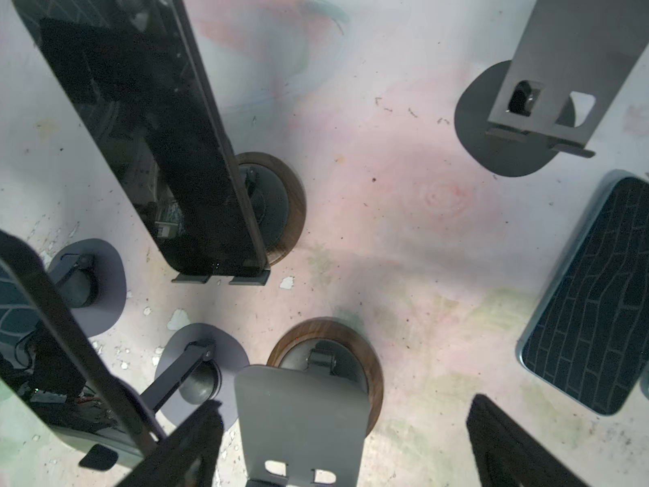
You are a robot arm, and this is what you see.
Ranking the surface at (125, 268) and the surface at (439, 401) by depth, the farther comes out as the surface at (125, 268).
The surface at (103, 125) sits 144 mm from the camera.
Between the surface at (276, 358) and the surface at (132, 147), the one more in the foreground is the surface at (132, 147).
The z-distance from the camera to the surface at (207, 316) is 238 mm.
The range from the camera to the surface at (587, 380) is 174 mm.
